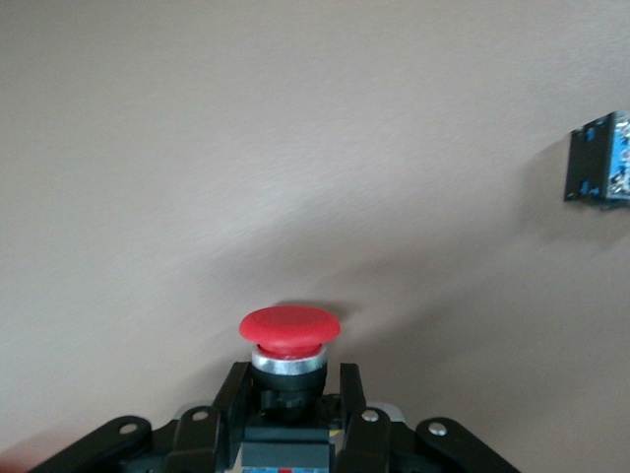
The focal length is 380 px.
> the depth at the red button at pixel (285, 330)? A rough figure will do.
5in, roughly.
